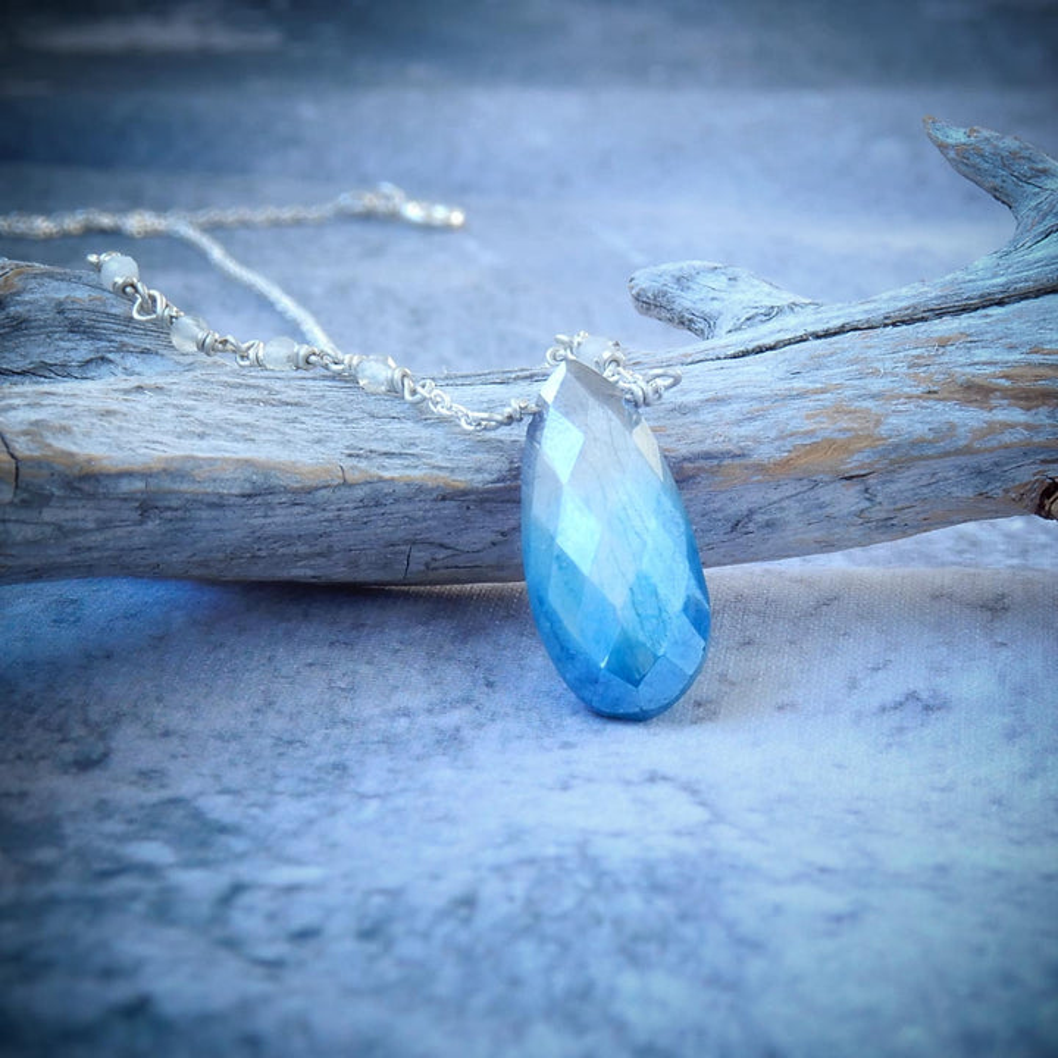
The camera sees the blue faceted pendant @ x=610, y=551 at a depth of 154 mm.
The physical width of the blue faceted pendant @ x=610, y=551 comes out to 14 mm.
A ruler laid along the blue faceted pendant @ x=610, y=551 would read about 31 mm.
